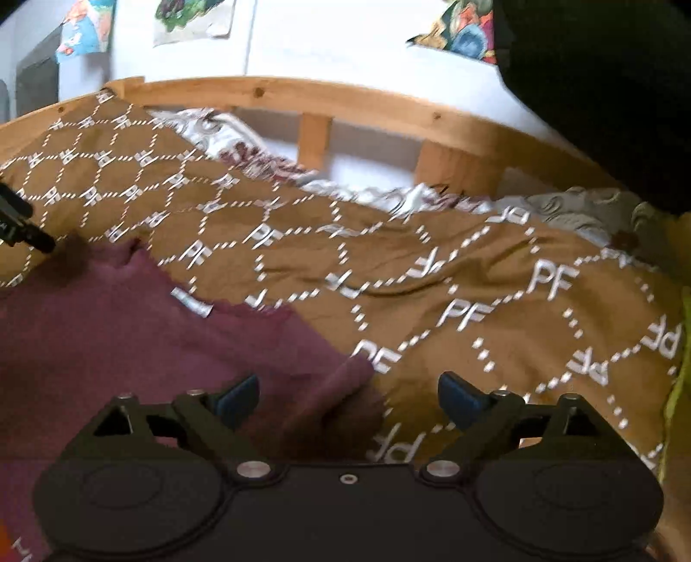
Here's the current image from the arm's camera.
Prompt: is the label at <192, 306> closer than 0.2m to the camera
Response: no

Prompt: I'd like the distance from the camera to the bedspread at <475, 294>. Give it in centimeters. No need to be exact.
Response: 22cm

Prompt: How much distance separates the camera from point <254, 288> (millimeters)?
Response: 266mm

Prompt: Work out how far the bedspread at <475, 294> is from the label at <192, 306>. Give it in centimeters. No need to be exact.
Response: 23cm

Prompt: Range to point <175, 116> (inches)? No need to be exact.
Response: 17in

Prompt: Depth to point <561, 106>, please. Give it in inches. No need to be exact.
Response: 6in

